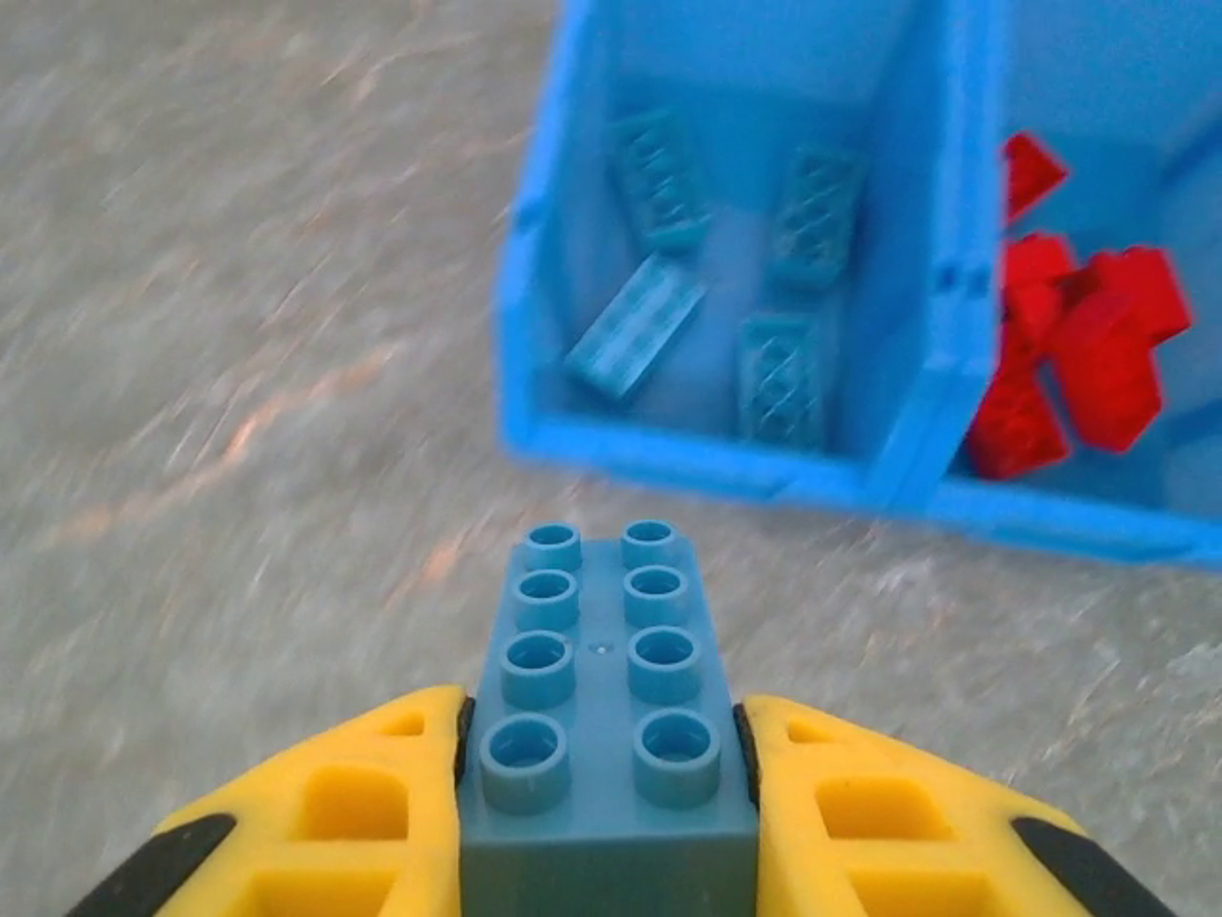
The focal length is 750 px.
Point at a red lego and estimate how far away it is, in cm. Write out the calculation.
Position in the image: (1104, 371)
Endpoints: (1082, 300), (1131, 445)
Size in the image = sqrt((1131 - 1082)^2 + (445 - 300)^2) = 153 px
Physical size: about 6.6 cm
Distance = focal length * physical size / size in the image = 750 * 6.6 / 153 = 32.4 cm
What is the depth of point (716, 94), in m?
0.389
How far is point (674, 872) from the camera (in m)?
0.069
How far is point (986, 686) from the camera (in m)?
0.318
